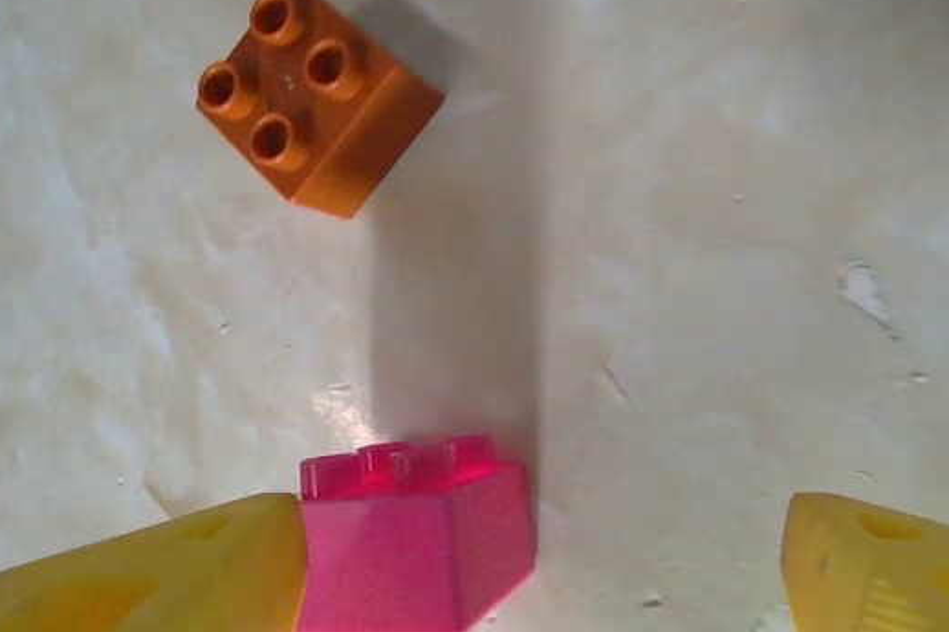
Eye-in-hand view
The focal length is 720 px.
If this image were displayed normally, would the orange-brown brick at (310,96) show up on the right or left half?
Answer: left
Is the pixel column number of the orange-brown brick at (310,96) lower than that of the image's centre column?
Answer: yes
